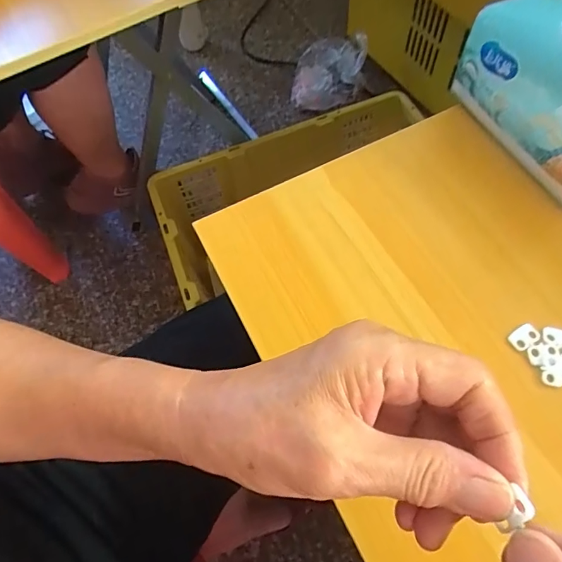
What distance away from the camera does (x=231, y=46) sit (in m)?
1.26

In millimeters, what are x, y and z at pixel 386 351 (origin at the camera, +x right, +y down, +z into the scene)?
(39, 26, 166)

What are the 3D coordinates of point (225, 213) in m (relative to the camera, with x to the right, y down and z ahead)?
(-0.042, -0.051, 0.337)

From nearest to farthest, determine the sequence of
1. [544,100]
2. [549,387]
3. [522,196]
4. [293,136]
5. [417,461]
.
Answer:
[417,461], [549,387], [544,100], [522,196], [293,136]

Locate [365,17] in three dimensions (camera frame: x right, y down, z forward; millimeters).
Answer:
(202, -632, 1066)

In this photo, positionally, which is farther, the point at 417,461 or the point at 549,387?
the point at 549,387

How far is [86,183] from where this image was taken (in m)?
0.84

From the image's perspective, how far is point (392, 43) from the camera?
3.352 ft

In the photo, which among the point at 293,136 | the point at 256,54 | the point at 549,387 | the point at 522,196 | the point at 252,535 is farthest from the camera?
the point at 256,54

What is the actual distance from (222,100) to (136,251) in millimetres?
422

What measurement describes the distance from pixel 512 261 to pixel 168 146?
0.92 m

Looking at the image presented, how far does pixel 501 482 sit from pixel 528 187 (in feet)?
0.85

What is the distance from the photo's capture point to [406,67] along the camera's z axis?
3.417 feet

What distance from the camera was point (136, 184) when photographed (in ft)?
2.92

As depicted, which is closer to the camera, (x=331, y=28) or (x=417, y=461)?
(x=417, y=461)

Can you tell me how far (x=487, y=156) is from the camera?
34.9 cm

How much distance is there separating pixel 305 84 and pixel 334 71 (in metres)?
0.08

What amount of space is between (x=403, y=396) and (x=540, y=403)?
0.477ft

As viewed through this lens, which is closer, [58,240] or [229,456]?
[229,456]

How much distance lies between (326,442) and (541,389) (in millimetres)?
180

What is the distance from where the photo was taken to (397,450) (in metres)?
0.16

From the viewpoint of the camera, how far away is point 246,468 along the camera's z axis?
0.17 meters

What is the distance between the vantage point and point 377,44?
105.2 cm
